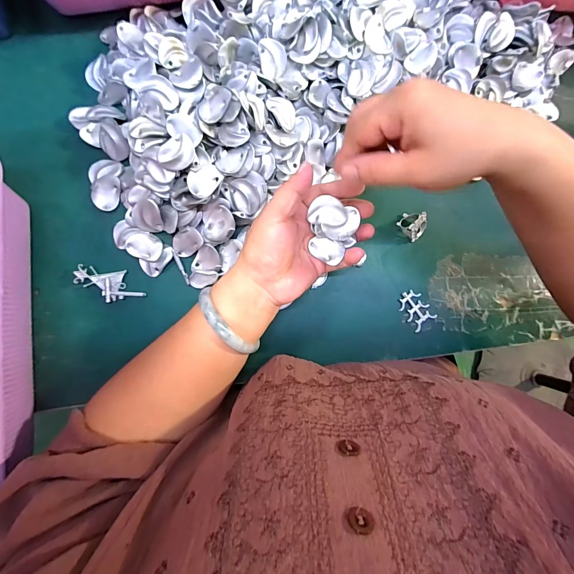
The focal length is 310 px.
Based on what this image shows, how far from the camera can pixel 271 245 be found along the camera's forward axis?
0.235 metres

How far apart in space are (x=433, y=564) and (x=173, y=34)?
1.460 ft

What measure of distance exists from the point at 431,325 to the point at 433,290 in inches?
1.48

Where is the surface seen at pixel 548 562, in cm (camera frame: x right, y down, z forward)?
(11.7, 12.2, 14.1)

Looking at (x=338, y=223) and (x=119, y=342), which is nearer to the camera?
(x=338, y=223)

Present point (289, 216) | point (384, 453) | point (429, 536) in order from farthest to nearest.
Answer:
point (289, 216)
point (384, 453)
point (429, 536)

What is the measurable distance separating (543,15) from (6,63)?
564 mm

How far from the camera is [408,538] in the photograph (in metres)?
0.157

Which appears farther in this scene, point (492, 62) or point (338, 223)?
point (492, 62)

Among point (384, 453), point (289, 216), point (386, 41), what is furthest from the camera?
point (386, 41)

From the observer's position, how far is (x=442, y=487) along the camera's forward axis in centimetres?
17.3

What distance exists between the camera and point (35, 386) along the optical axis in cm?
30.6

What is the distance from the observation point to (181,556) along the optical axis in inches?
6.29

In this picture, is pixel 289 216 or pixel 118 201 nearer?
pixel 289 216

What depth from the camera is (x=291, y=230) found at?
0.244m

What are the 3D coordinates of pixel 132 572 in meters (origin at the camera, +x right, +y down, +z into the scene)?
(-0.075, 0.139, 0.168)

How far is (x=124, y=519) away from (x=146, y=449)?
0.152 feet

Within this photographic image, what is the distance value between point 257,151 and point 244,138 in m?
0.016

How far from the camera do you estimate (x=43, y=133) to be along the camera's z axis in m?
0.326

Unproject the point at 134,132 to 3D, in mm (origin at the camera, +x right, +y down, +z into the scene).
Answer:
(-137, -142, 284)

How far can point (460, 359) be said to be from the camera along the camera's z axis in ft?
3.491

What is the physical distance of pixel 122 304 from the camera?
315mm

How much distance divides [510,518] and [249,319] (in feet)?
0.636
